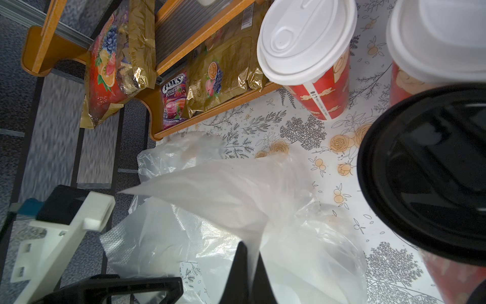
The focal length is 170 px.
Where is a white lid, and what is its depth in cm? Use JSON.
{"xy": [307, 29], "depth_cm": 14.4}
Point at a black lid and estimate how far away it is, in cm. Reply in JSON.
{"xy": [422, 154], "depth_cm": 9.1}
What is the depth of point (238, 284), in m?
0.065
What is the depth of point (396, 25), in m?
0.118
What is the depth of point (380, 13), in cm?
27.2
